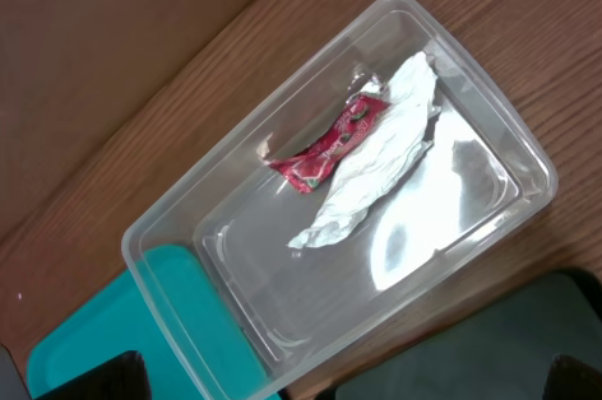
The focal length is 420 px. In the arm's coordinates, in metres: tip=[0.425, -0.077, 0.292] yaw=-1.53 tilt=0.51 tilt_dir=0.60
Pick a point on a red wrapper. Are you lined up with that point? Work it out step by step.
Red wrapper: pixel (306, 168)
Going straight down, the gripper lands at: (437, 260)
Gap right in the image ≈ -0.120 m
Gap up in the image ≈ 0.086 m
Image right, in the arm's axes = (cos(yaw), sin(yaw)) = (cos(-1.53), sin(-1.53)) = (0.041, -0.999)
Image up, in the arm's axes = (-sin(yaw), cos(yaw)) = (0.999, 0.041)
Move = gap right × image right + gap up × image up = -0.120 × (0.041, -0.999) + 0.086 × (0.999, 0.041) = (0.081, 0.123) m
New position = tip + move = (0.425, -0.077) + (0.081, 0.123) = (0.506, 0.046) m
Length of the move = √(0.081² + 0.123²) = 0.147 m
Lined up (within 0.02 m)? 0.147 ≥ 0.02, so no
